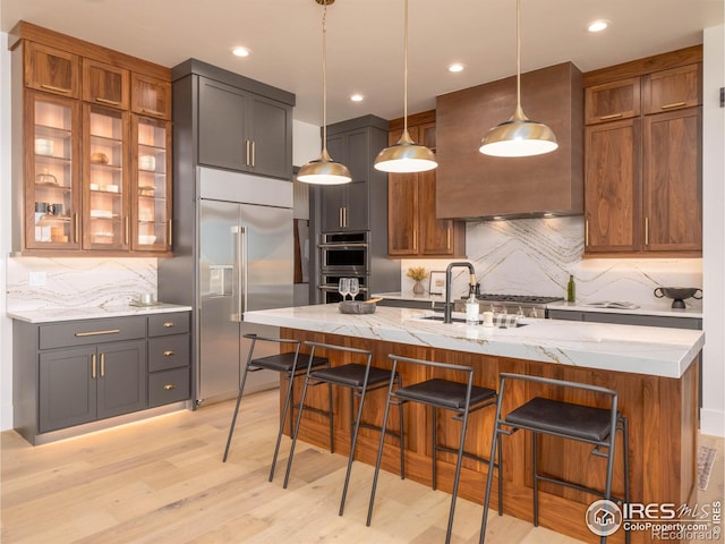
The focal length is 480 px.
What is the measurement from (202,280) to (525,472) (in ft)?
9.93

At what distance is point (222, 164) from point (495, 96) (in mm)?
2620

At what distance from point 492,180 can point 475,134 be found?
19.6 inches

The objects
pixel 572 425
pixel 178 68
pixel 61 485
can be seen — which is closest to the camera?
pixel 572 425

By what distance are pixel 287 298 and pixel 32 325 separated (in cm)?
218

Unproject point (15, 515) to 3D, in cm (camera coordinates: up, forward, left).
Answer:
(-123, 245, 176)

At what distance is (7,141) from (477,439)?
4.00 metres

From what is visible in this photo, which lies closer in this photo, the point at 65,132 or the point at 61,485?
the point at 61,485

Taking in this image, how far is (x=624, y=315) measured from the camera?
12.7 ft

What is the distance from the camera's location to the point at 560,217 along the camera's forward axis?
468 cm

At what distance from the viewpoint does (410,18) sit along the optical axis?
11.3ft

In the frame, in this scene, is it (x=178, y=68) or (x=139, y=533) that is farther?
(x=178, y=68)

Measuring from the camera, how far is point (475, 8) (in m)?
3.31

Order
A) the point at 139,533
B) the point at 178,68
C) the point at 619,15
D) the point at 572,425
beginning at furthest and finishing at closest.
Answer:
the point at 178,68
the point at 619,15
the point at 139,533
the point at 572,425

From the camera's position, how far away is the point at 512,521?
234 centimetres

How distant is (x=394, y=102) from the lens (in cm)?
522

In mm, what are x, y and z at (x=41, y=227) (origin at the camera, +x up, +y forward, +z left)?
(337, 3646, 2416)

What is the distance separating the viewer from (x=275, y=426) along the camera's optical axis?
3.73 meters

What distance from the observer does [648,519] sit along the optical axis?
2006 mm

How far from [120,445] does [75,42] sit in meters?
3.06

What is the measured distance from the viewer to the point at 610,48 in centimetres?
387

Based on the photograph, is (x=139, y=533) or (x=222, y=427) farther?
(x=222, y=427)

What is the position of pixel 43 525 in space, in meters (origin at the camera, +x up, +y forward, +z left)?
(-1.23, 2.36, 1.55)
